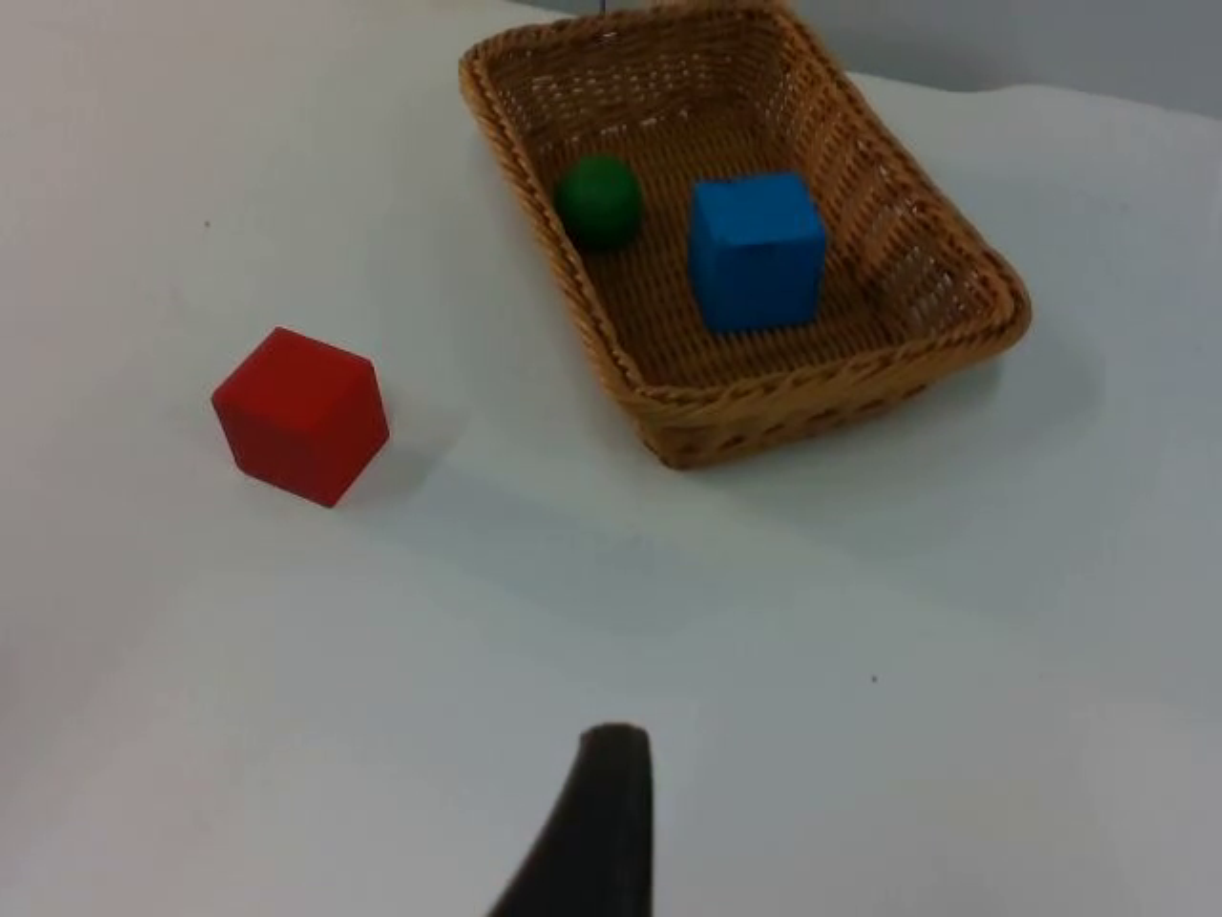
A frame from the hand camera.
From the camera, how far is the blue cube at <755, 249>?
Answer: 0.510 metres.
0.03 metres: is the blue cube at <755, 249> wider than that? True or false?
Answer: True.
open gripper how much for the red cube at <298, 411>?
Answer: 0.073 metres.
closer one? the ball at <600, 199> / the red cube at <298, 411>
Answer: The red cube.
How far are the blue cube at <755, 249> and the basket at <764, 411> from each other?
Answer: 0.092 metres.
